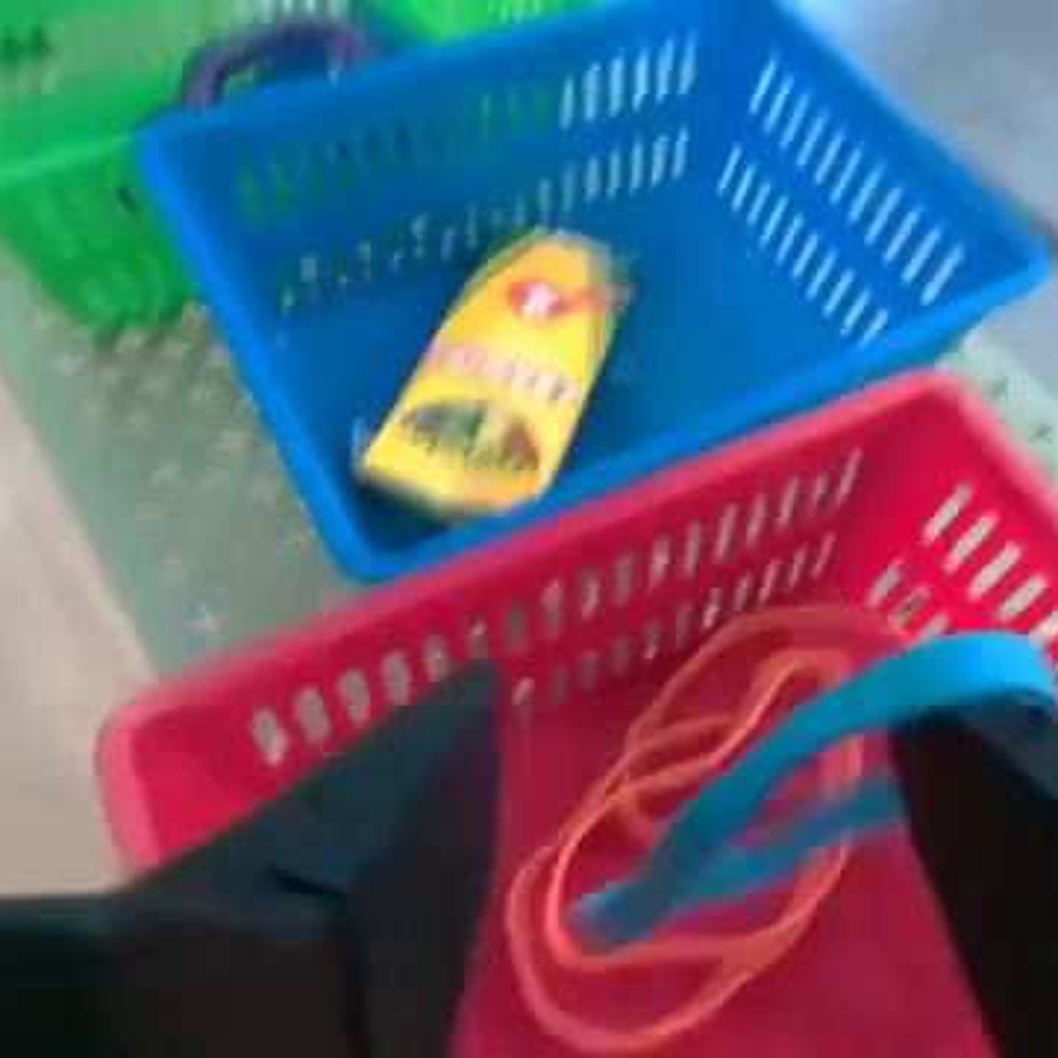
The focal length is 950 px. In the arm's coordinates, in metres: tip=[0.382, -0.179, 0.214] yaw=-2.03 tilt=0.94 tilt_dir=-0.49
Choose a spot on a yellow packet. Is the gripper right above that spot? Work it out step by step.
Yellow packet: pixel (465, 454)
Where the gripper would land: (670, 841)
Offset right in the picture: about -0.040 m
Offset up in the picture: about 0.068 m
Picture right, in the arm's axes = (cos(yaw), sin(yaw)) = (cos(-2.03), sin(-2.03)) = (-0.443, -0.896)
Picture up, in the arm's axes = (-sin(yaw), cos(yaw)) = (0.896, -0.443)
Move = offset right * picture right + offset up * picture up = -0.040 * (-0.443, -0.896) + 0.068 * (0.896, -0.443) = (0.079, 0.006) m
Target = tip + move = (0.382, -0.179) + (0.079, 0.006) = (0.461, -0.173) m
Length of the move = sqrt(0.079^2 + 0.006^2) = 0.079 m
Lined up (within 0.02 m)? 0.079 >= 0.02, so no
